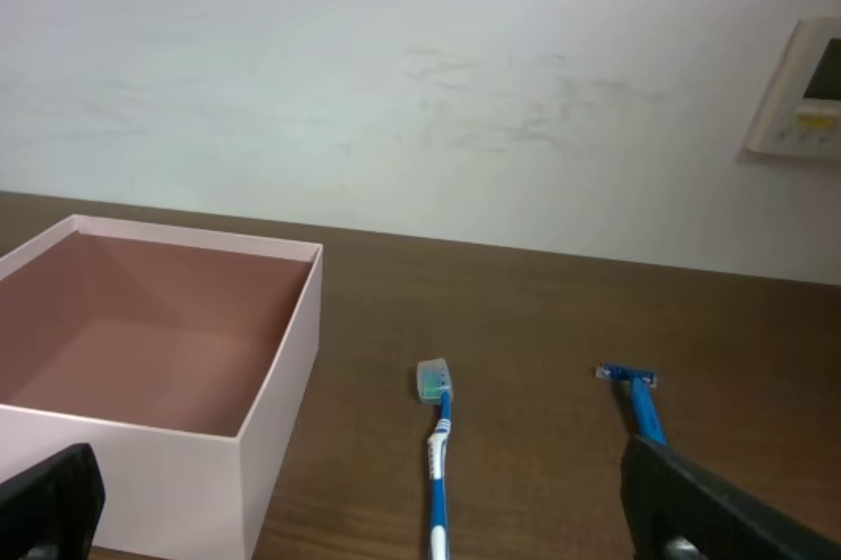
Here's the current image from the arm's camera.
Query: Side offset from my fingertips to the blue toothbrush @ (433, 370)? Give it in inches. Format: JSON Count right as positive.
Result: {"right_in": 2.4}
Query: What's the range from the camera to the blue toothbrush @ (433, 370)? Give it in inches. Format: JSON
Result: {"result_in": 14.7}
